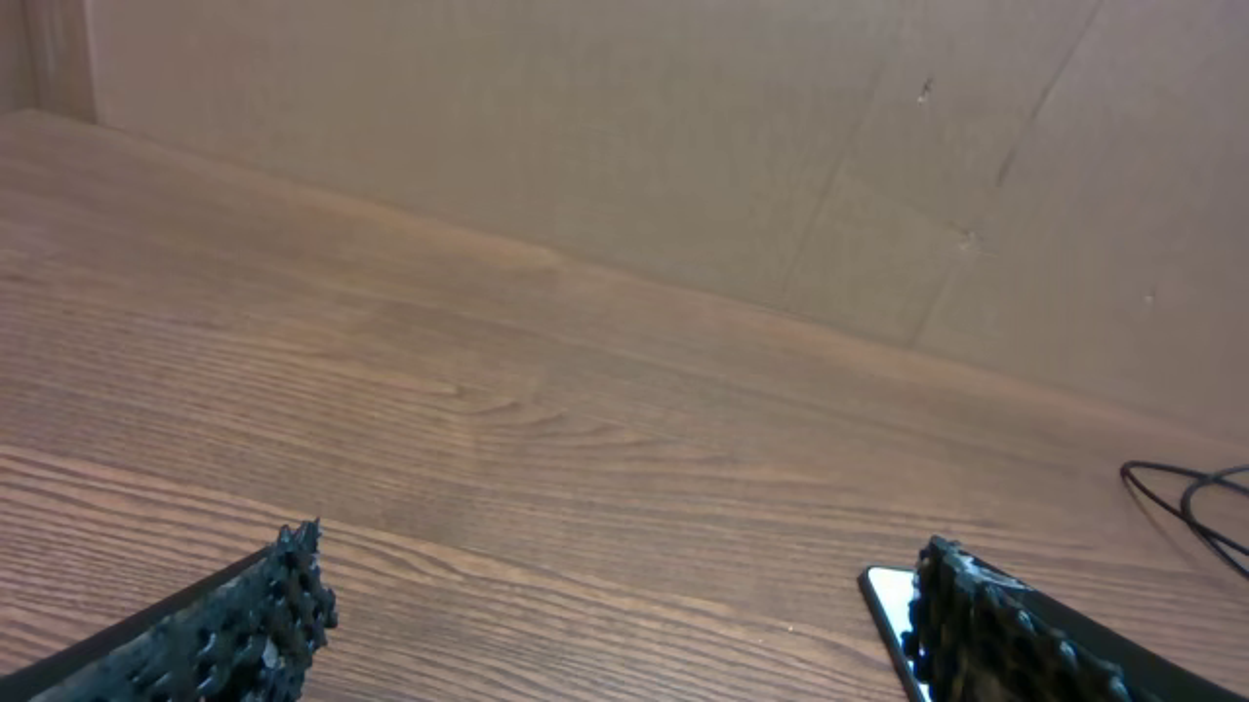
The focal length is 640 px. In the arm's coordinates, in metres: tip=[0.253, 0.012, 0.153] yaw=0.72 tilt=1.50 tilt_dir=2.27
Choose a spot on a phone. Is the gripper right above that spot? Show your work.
Phone: at (886, 584)
Where the gripper would land: below the image
Gap right in the image ≈ 0.190 m
Gap up in the image ≈ 0.164 m
Image right, in the arm's axes = (cos(yaw), sin(yaw)) = (cos(0.72), sin(0.72)) = (0.752, 0.659)
Image up, in the arm's axes = (-sin(yaw), cos(yaw)) = (-0.659, 0.752)
Move = gap right * image right + gap up * image up = 0.190 * (0.752, 0.659) + 0.164 * (-0.659, 0.752) = (0.035, 0.249) m
New position = tip + move = (0.253, 0.012) + (0.035, 0.249) = (0.288, 0.261) m
Distance to move = sqrt(0.035^2 + 0.249^2) = 0.251 m
Lined up (within 0.02 m)? 0.251 >= 0.02, so no
